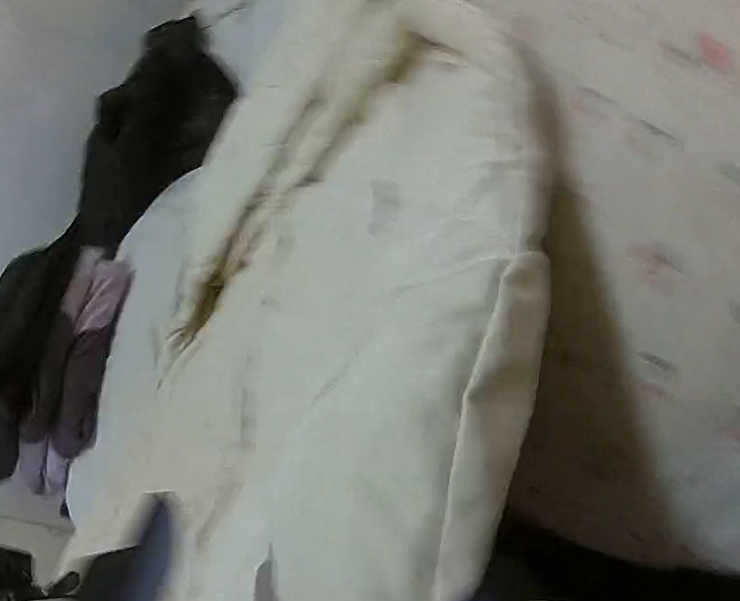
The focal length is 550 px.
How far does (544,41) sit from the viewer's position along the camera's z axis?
23.3 centimetres

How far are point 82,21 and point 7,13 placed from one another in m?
0.26

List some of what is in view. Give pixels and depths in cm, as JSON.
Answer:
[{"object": "dark garment", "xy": [81, 249], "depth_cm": 79.8}]

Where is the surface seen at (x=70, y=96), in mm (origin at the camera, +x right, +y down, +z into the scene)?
(-782, -580, 1274)

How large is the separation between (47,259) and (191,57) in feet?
1.58

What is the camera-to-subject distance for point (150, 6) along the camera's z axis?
1251 millimetres

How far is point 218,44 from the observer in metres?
1.01

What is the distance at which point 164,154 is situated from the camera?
3.169ft

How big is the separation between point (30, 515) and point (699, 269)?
3.664 ft

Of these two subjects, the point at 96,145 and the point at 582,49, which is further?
the point at 96,145

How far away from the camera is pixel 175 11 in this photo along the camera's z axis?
1.27 metres

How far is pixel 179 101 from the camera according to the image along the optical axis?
953 millimetres

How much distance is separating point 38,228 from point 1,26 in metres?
0.72

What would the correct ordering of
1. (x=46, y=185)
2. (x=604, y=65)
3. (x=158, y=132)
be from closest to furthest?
1. (x=604, y=65)
2. (x=158, y=132)
3. (x=46, y=185)

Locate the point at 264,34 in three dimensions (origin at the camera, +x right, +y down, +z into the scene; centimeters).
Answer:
(-17.8, -49.9, 93.4)

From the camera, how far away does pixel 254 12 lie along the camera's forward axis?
0.99 m

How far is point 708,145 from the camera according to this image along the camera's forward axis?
14.5 cm

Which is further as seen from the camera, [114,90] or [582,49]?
[114,90]
